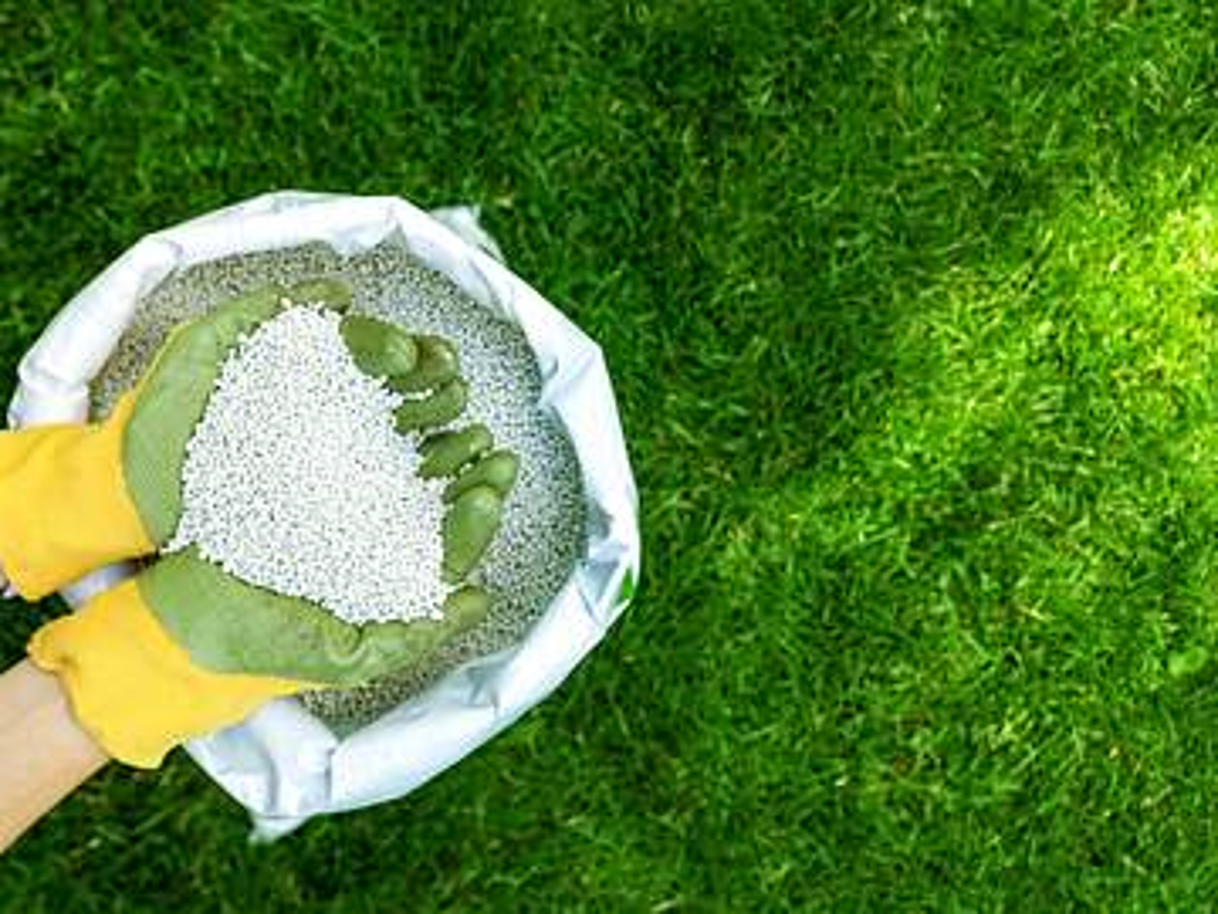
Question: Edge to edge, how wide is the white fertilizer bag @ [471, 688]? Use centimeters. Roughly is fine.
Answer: Probably around 28 centimeters.

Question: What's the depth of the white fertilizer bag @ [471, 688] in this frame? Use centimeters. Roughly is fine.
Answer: I'd say 148 centimeters.

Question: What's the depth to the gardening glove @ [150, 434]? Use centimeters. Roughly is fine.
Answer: The camera is 141 centimeters from the gardening glove @ [150, 434].

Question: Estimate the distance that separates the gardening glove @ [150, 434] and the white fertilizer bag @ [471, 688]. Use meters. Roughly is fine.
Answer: Just about 0.20 meters.

